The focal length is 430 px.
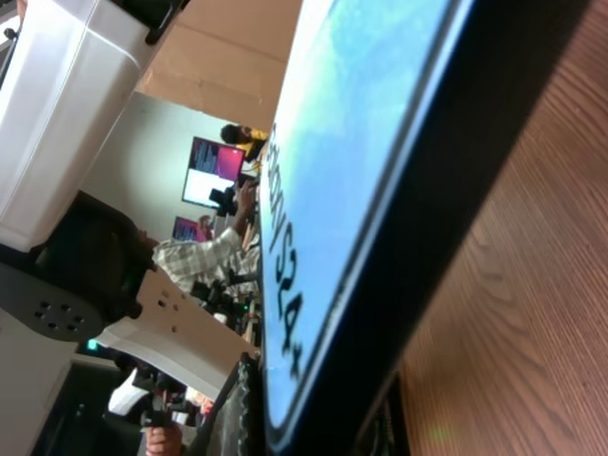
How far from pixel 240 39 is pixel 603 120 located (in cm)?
61.5

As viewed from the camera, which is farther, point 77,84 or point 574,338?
point 574,338

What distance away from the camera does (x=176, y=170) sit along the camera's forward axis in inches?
144.26

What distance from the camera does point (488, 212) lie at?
1.441ft

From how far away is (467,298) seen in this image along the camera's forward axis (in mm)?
434

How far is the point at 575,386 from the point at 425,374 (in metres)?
0.187

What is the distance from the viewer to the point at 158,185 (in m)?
3.693

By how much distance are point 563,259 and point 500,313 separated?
0.074 m

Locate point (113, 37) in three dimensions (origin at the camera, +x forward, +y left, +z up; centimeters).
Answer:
(19.5, 8.8, 8.8)

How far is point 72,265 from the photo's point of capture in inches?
11.34

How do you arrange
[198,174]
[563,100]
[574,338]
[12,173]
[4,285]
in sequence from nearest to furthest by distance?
[12,173] → [4,285] → [574,338] → [563,100] → [198,174]

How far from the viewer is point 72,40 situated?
0.197 m

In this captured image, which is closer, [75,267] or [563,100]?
[75,267]

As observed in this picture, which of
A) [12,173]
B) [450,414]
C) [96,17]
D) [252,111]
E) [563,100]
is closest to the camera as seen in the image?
[96,17]

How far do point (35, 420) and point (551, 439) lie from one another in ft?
13.657

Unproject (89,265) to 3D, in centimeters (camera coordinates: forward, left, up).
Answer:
(29.6, 15.0, -2.6)

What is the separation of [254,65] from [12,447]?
3.876 metres

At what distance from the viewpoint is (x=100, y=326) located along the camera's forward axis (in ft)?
0.987

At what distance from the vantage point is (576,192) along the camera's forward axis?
13.36 inches

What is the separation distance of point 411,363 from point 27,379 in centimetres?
404.2

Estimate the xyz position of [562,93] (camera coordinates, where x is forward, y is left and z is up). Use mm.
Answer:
(382, -225, 117)

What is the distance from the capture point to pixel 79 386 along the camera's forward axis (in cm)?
357.2

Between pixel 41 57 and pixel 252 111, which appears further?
pixel 252 111
